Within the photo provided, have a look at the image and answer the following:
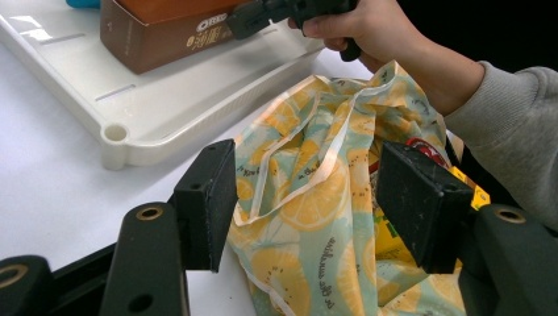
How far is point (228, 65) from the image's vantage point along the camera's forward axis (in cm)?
31.6

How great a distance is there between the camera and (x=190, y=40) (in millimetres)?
275

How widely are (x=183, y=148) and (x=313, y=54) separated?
0.674 ft

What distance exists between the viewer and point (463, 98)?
12.07 inches

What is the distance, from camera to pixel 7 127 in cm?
18.8

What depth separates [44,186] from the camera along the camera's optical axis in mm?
181

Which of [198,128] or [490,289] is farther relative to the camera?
[198,128]

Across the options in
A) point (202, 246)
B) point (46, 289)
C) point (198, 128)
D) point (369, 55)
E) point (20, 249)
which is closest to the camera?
point (46, 289)

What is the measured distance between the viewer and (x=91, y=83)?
0.748 ft

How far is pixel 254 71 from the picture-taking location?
0.333 metres

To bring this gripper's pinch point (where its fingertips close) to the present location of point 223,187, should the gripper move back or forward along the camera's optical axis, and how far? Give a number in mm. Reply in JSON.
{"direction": "back", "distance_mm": 25}

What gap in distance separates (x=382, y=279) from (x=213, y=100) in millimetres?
213

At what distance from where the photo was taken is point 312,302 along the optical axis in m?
0.152

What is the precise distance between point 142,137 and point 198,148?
0.044 metres

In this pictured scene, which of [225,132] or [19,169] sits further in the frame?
[225,132]

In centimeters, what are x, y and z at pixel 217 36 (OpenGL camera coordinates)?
(-6.6, 13.2, -30.9)

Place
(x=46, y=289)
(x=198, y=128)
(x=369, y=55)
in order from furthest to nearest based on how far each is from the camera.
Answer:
(x=369, y=55), (x=198, y=128), (x=46, y=289)

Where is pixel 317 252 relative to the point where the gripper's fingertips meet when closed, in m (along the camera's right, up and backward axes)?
(0.011, -0.050, -0.045)

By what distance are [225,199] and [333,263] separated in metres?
0.087

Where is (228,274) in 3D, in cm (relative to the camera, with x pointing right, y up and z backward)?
(-3.7, -8.4, -20.6)

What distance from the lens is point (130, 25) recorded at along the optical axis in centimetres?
21.8

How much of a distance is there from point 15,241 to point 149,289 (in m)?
0.172

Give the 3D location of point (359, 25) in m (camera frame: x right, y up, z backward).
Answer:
(0.081, 0.132, -0.283)

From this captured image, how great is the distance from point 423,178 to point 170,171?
0.194 metres

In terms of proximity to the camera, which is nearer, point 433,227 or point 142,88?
point 433,227

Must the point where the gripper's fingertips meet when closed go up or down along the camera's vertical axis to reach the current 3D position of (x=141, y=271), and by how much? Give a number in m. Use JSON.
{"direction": "down", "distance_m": 0.019}

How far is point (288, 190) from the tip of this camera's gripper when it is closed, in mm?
95
